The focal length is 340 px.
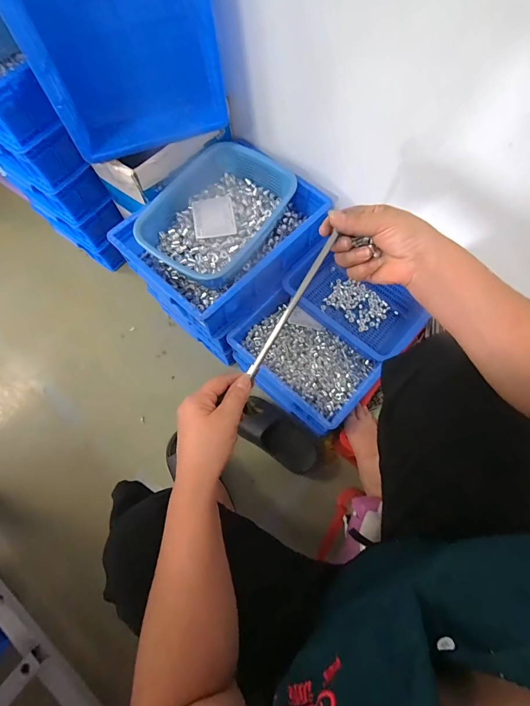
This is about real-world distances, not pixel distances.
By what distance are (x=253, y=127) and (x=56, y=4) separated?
390mm

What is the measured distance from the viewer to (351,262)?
37.4 centimetres

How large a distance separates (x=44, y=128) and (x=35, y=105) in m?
0.041

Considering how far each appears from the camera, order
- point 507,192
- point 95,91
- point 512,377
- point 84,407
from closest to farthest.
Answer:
point 512,377 < point 507,192 < point 95,91 < point 84,407

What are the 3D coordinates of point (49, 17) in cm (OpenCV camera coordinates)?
(-36.7, -57.3, 57.3)

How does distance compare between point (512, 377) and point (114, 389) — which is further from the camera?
point (114, 389)

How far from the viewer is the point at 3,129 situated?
65.2cm

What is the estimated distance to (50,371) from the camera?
0.954m

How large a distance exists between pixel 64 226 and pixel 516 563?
1.114m

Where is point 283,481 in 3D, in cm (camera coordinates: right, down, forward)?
(4.5, 31.8, 83.2)

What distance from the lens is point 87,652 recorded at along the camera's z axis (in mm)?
704

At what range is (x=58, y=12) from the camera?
0.575m

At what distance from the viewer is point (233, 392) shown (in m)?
0.360

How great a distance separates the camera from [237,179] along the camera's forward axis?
819 mm

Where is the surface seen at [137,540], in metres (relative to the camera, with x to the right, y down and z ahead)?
(-0.139, 0.205, 0.367)

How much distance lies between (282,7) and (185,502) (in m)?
0.787

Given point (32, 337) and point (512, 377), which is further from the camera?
point (32, 337)

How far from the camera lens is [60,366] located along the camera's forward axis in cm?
96.1

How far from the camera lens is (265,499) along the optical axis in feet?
2.680

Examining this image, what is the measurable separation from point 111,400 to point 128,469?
0.641 ft

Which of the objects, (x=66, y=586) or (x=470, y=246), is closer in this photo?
(x=470, y=246)

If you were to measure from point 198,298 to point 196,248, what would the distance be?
0.114 meters

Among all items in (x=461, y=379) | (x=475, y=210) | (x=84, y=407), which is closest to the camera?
(x=461, y=379)
